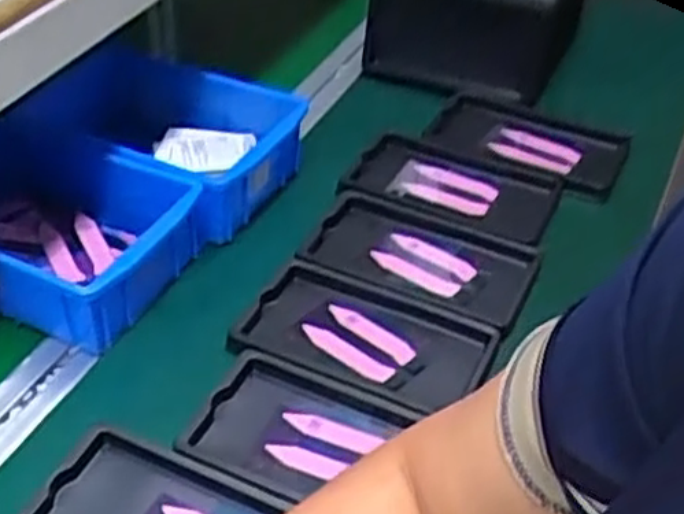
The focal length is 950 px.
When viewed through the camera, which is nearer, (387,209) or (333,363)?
(333,363)

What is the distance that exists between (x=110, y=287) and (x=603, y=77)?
488 millimetres

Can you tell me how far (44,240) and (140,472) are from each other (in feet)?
0.751

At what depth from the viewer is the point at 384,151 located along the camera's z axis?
787 mm

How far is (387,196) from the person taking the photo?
74.3cm

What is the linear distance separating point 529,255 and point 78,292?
1.043ft

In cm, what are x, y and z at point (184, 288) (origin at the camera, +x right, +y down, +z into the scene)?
(-10.9, 2.2, 65.1)

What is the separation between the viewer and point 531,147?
31.95 inches

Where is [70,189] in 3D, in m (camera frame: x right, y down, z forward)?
(-0.198, -0.049, 0.683)

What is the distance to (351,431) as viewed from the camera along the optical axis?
57.0 centimetres

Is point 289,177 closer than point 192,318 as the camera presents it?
No

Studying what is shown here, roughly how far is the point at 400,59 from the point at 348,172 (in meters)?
0.135

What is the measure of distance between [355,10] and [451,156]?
25.0cm

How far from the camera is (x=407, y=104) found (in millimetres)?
839

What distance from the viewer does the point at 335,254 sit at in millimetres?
685

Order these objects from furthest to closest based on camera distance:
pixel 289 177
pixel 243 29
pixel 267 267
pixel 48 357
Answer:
pixel 243 29
pixel 289 177
pixel 267 267
pixel 48 357

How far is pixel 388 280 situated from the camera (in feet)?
2.210

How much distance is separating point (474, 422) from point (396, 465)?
0.041 metres

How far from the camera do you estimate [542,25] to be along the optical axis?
2.695ft

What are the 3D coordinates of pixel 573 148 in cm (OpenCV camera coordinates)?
(19.4, -9.0, 80.2)

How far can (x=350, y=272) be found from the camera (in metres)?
0.673

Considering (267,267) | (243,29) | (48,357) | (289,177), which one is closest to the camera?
(48,357)

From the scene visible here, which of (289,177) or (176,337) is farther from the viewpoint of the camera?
(289,177)
